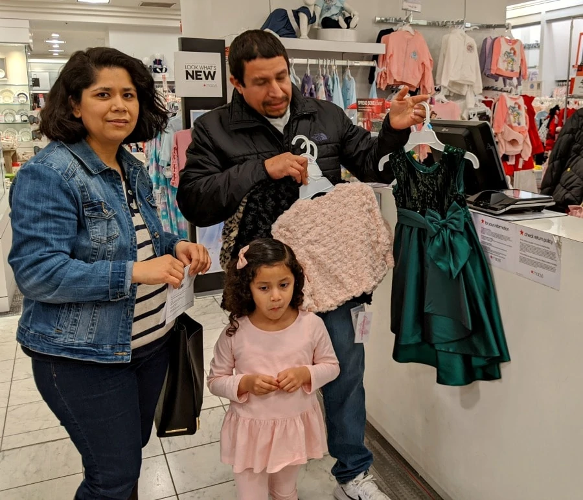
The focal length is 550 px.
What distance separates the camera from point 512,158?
533cm

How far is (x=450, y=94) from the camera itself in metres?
5.45

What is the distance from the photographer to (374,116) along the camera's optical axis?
396 cm

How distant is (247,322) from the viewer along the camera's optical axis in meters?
1.76

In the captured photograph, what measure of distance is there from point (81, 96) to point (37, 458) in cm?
194

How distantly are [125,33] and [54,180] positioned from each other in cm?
908

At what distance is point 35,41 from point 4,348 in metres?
9.08

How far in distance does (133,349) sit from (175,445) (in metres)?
1.34

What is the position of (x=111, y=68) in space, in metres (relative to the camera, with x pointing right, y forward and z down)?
(-0.45, 1.39, -0.45)

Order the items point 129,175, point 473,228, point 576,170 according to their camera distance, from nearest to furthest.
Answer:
1. point 129,175
2. point 473,228
3. point 576,170

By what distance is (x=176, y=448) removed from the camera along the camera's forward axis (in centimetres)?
262

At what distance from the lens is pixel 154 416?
1.73 meters

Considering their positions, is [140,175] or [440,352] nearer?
[140,175]

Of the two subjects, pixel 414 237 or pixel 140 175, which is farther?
pixel 414 237

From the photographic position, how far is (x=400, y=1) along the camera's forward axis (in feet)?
16.6

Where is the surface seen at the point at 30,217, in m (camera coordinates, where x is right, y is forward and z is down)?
(-0.59, 1.25, -0.07)

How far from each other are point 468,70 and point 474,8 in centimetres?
76

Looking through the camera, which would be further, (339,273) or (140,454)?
(339,273)

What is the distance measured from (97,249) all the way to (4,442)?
192 cm

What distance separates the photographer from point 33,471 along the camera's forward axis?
2480 mm

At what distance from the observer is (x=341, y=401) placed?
6.44 feet

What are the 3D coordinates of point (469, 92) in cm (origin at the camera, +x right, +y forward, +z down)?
(173, 539, -153)

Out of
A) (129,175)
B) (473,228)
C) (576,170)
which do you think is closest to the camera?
(129,175)
